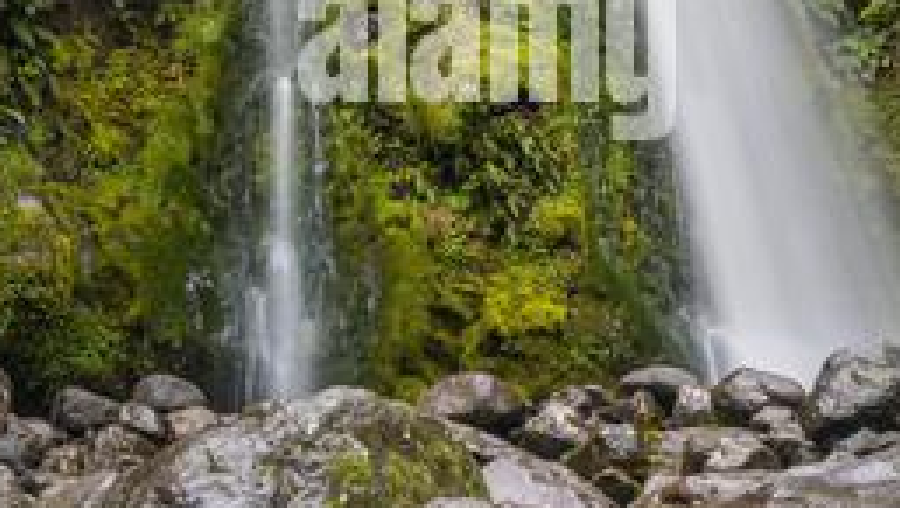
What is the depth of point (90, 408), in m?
6.04
